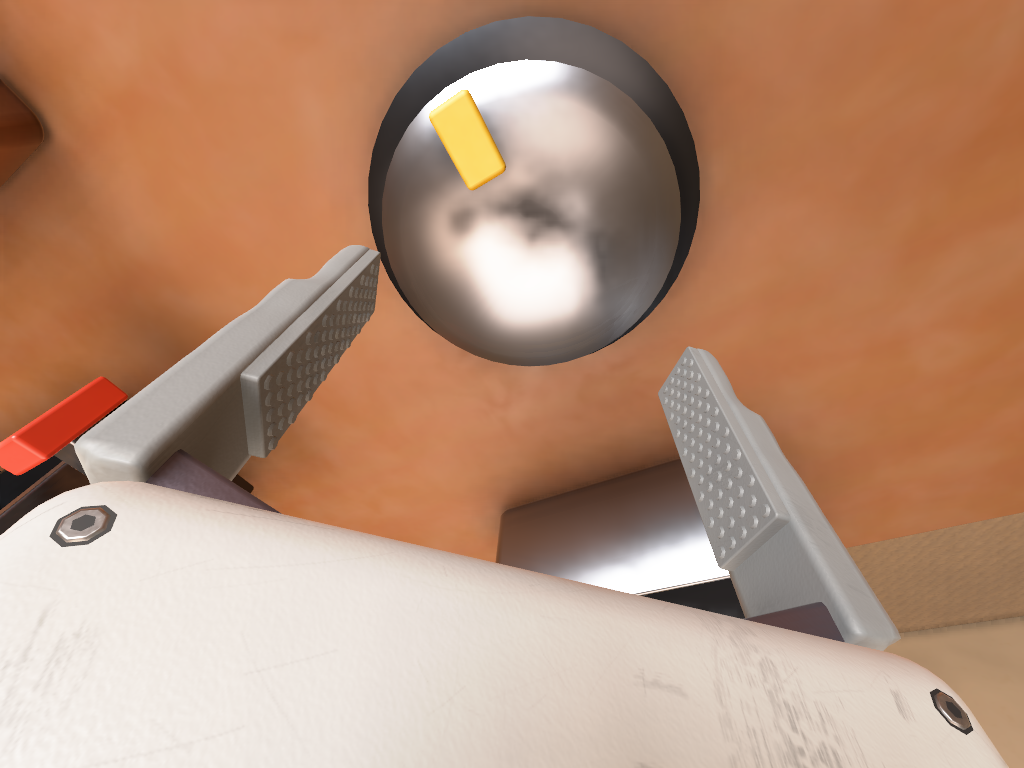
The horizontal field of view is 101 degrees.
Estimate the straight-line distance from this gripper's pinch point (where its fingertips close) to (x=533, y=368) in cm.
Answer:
11.9

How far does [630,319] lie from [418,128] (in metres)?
0.12

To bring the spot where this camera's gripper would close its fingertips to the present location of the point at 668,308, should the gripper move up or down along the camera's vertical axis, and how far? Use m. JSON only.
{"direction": "up", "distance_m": 0.023}

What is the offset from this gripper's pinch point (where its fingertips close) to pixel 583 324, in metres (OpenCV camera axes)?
(0.026, -0.008, 0.046)

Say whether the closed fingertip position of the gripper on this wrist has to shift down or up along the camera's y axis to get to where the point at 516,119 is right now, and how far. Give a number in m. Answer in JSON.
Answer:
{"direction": "up", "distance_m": 0.073}

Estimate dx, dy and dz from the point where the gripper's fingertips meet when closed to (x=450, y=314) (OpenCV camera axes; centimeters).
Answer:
(-3.4, -1.3, 4.8)

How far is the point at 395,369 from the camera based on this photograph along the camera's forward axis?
0.27 m

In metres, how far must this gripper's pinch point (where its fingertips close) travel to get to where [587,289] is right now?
0.05

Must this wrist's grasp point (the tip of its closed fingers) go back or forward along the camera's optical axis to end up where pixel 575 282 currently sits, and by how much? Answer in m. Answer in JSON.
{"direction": "forward", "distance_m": 0.034}

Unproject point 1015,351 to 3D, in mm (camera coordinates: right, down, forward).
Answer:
(279, -18, 235)

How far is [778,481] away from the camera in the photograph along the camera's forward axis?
96 millimetres

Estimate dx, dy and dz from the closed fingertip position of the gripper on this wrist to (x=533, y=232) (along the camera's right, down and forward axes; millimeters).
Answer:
(2, -41, 22)

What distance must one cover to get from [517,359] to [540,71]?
0.11 metres

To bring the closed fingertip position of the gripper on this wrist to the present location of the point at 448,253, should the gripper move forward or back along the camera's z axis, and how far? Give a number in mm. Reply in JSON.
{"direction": "forward", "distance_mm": 31}

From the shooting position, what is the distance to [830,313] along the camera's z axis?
0.23 metres

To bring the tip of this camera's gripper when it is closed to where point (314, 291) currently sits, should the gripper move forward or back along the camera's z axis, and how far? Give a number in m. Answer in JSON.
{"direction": "back", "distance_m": 0.043}

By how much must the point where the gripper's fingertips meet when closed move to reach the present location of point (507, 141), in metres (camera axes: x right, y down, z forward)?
(-0.008, -0.067, 0.006)

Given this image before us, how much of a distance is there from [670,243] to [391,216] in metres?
0.11

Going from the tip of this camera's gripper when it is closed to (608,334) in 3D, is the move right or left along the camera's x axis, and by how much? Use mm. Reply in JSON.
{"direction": "right", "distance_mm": 38}

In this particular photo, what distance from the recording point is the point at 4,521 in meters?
0.21
